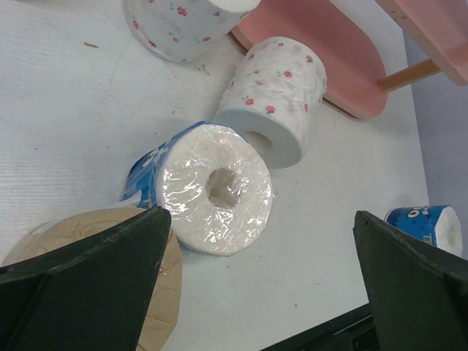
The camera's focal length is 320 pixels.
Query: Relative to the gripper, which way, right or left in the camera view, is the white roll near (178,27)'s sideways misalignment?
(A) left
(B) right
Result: (A) left
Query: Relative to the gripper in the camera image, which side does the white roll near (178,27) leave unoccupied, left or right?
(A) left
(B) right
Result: (B) right
